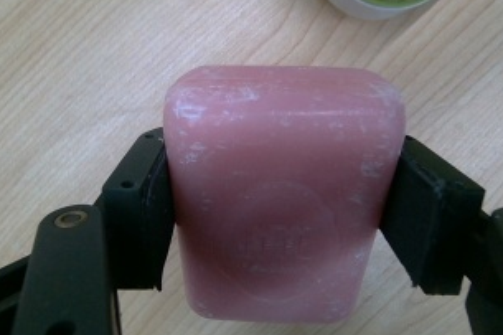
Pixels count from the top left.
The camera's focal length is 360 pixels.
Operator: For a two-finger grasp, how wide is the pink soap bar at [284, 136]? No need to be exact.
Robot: That'd be about 5 cm.
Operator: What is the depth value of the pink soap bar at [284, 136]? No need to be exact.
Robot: Close to 8 cm.
